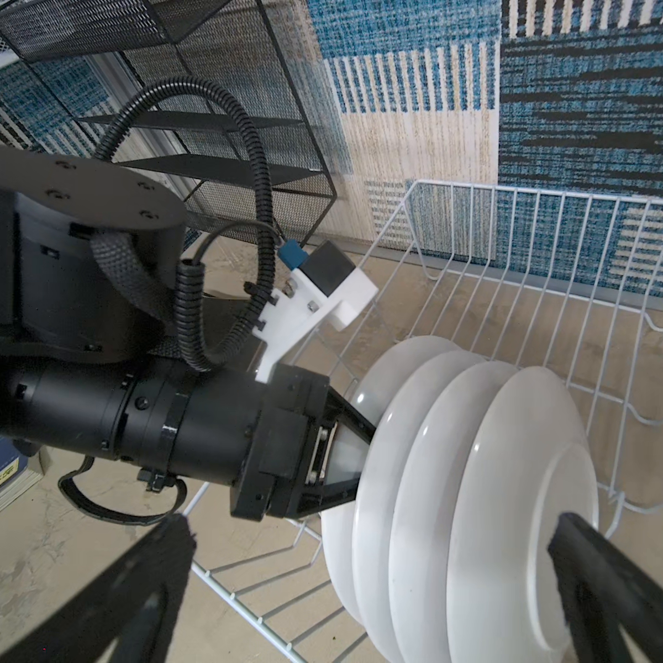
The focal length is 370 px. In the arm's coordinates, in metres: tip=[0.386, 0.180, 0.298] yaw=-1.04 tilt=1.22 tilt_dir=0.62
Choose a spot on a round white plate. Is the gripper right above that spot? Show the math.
Round white plate: pixel (409, 406)
Where the gripper would land: (428, 612)
Error right in the image: about 0.003 m
Error up in the image: about 0.090 m
Image right, in the arm's axes = (cos(yaw), sin(yaw)) = (cos(-1.04), sin(-1.04)) = (0.506, -0.862)
Image up, in the arm's axes = (-sin(yaw), cos(yaw)) = (0.862, 0.506)
Move = error right * image right + error up * image up = 0.003 * (0.506, -0.862) + 0.090 * (0.862, 0.506) = (0.079, 0.043) m
Goal = tip + move = (0.386, 0.180) + (0.079, 0.043) = (0.465, 0.223) m
Length of the move = sqrt(0.079^2 + 0.043^2) = 0.090 m
Lined up (within 0.02 m)? 0.090 >= 0.02, so no
